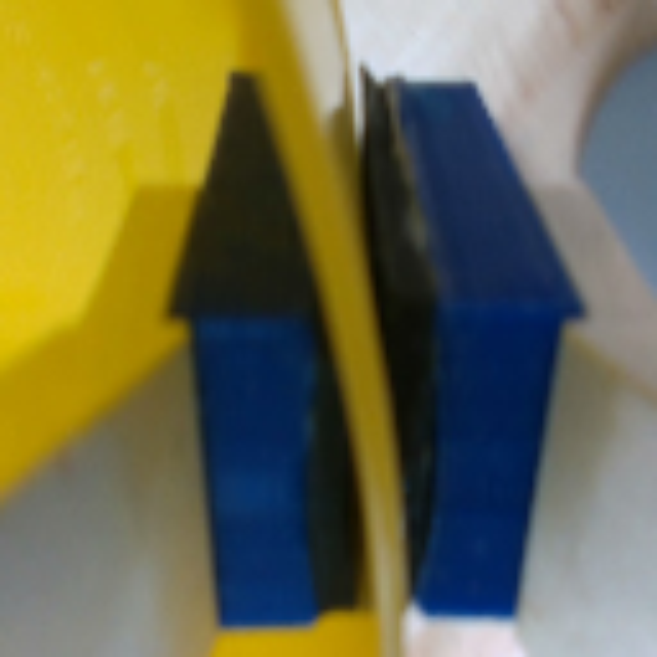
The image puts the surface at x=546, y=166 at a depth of 29 cm.
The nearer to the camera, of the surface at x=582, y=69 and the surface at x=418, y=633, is the surface at x=582, y=69.
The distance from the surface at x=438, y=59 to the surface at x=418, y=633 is 28 cm.
